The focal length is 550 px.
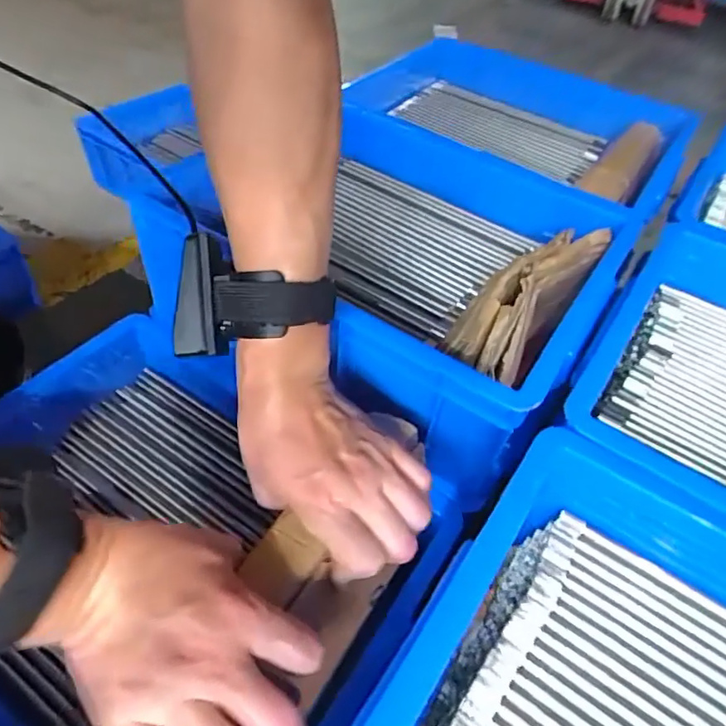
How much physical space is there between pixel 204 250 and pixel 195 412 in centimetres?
21.6

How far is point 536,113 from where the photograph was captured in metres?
0.675

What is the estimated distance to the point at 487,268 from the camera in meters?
0.485

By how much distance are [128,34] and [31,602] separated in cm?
212.5

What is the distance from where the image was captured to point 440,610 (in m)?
0.233

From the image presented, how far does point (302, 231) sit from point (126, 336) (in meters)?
0.273

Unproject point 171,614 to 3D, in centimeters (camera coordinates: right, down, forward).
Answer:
(-8.2, 10.8, 23.7)

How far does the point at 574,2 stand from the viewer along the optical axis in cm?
184.3

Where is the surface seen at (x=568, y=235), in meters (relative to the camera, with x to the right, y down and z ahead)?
(0.170, -0.105, 0.457)

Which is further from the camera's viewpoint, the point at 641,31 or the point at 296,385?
the point at 641,31

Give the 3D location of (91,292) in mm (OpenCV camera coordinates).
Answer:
(-422, -109, 861)

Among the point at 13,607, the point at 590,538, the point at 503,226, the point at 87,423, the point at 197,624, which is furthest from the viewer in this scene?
the point at 503,226

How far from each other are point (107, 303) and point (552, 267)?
68.4 cm

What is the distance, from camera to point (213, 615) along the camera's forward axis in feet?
0.779

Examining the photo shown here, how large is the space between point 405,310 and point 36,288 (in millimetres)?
656

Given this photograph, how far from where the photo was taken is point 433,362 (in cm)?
33.2

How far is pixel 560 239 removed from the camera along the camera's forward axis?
45.6 centimetres

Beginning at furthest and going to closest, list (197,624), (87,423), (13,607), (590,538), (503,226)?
(503,226)
(87,423)
(590,538)
(197,624)
(13,607)

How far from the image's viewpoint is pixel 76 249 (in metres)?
0.916

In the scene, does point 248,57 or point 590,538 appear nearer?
point 248,57

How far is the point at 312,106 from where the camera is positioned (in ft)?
0.893

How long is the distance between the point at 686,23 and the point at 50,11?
2.018 m

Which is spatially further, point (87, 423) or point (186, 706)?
point (87, 423)
